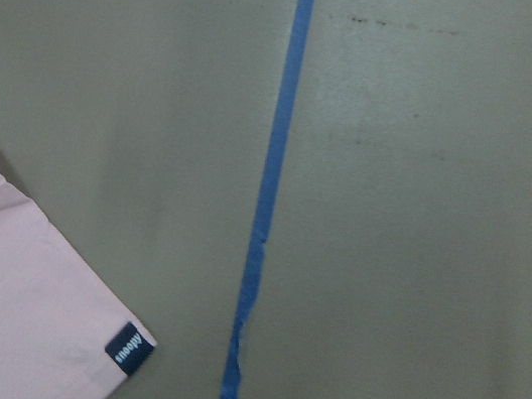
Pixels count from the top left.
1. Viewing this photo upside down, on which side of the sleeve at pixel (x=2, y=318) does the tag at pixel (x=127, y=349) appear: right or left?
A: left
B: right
A
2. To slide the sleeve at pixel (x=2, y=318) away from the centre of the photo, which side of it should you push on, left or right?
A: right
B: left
A
